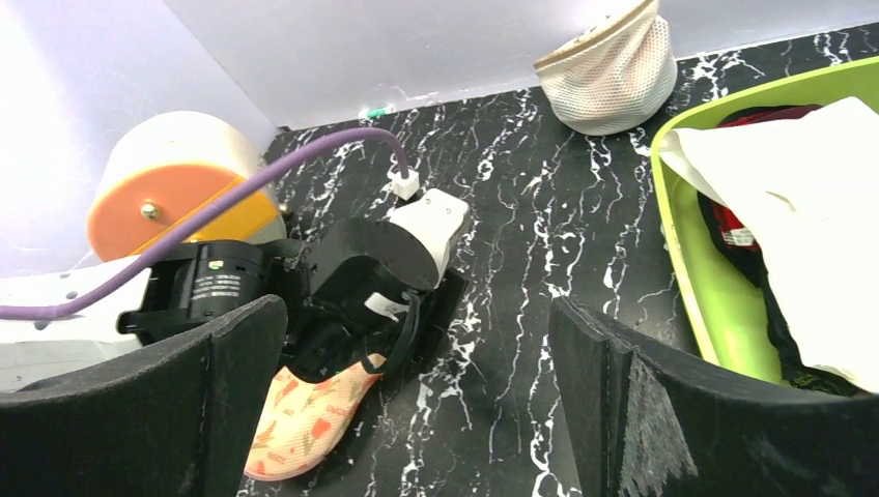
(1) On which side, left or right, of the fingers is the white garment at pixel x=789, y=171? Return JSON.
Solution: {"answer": "right"}
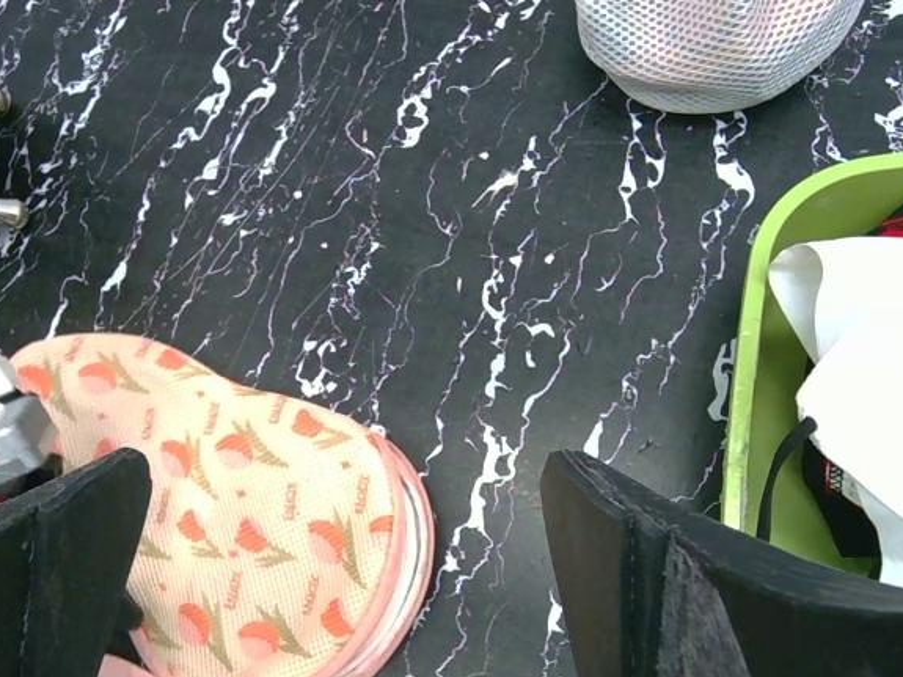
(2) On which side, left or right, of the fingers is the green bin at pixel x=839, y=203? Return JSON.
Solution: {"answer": "right"}
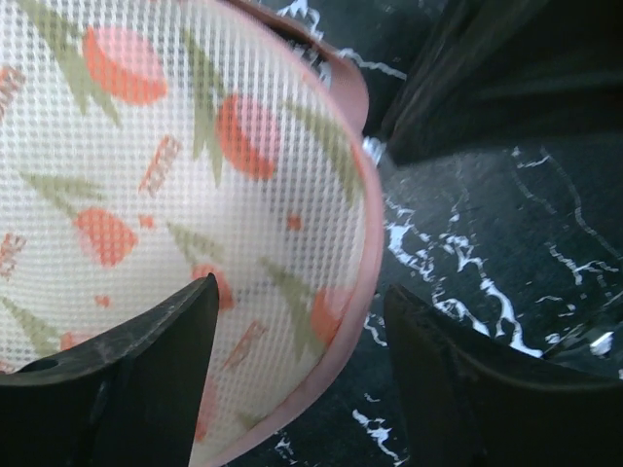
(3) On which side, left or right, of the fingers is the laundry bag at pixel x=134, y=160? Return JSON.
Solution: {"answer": "left"}
